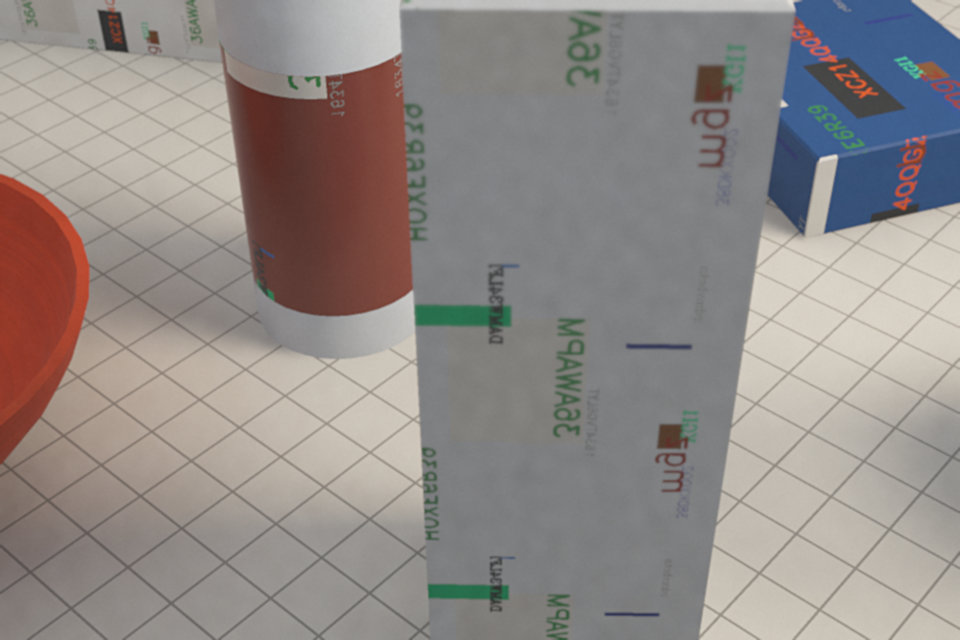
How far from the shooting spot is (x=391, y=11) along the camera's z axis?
315 millimetres

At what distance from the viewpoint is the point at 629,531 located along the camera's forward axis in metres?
0.199

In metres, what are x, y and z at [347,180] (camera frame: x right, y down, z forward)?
(-0.032, -0.034, 0.335)

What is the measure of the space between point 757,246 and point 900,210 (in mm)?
269

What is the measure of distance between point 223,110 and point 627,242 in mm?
327

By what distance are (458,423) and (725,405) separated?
3.6 cm

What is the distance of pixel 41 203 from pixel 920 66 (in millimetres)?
267

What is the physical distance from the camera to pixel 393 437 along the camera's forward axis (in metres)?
0.348

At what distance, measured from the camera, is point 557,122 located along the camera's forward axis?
0.155 metres

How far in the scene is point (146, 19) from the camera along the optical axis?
1.601 feet

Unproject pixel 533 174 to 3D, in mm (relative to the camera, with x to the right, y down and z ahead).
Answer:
(6, -17, 160)

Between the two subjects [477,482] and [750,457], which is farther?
[750,457]

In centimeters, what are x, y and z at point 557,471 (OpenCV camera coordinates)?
(1.1, 2.1, 19.2)

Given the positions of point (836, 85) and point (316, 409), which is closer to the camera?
point (316, 409)

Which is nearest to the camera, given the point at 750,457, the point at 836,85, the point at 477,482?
the point at 477,482

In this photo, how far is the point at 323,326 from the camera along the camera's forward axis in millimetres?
364

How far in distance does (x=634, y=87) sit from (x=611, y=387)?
4.5cm

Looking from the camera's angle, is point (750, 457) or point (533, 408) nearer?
point (533, 408)

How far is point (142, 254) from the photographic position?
1.336ft

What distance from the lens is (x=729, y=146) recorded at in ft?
0.514

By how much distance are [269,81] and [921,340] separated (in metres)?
0.188

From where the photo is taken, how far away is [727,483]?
0.335m

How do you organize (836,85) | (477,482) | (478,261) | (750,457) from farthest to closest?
1. (836,85)
2. (750,457)
3. (477,482)
4. (478,261)
